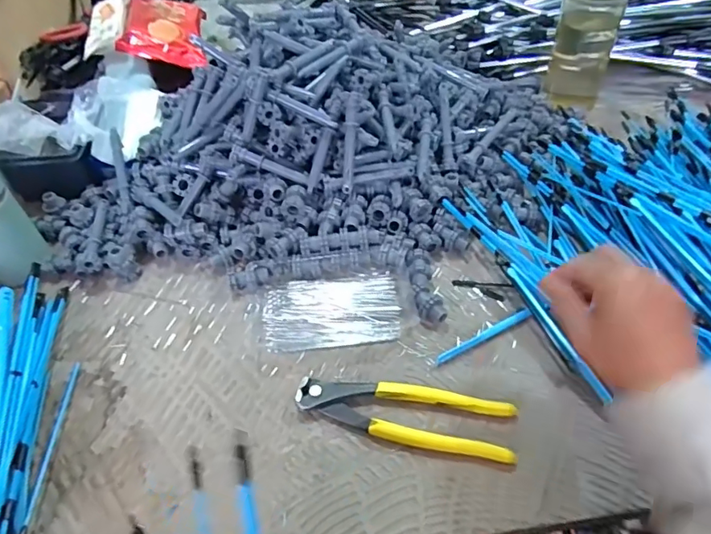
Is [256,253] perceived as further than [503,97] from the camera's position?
No

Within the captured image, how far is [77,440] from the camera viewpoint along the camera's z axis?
40.5 centimetres

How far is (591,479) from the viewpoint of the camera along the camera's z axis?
36.4 cm

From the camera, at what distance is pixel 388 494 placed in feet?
1.195

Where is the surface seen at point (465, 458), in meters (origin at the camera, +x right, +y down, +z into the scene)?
(0.081, 0.141, 0.377)

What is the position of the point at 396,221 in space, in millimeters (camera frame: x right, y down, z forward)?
(40, -45, 511)

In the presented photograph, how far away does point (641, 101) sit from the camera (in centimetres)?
65.7

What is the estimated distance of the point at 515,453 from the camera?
14.76 inches

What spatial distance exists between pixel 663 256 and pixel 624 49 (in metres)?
0.366

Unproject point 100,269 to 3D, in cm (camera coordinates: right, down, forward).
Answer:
(-25.3, 0.2, 50.7)

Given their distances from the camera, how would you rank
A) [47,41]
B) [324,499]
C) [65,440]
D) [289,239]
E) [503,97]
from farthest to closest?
[47,41] > [503,97] > [289,239] > [65,440] > [324,499]

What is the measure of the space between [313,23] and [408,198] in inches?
8.98

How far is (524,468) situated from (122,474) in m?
0.297

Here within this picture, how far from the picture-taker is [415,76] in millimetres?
559

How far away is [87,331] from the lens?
1.569 ft

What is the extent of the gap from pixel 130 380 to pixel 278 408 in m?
0.134

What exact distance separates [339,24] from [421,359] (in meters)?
0.390

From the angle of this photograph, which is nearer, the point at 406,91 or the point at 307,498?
the point at 307,498

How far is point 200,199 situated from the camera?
1.725 ft

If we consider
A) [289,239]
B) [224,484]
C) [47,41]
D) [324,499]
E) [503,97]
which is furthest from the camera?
[47,41]

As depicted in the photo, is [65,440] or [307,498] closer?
[307,498]

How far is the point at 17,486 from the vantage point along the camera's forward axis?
0.372m

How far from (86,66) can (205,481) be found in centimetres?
68.1
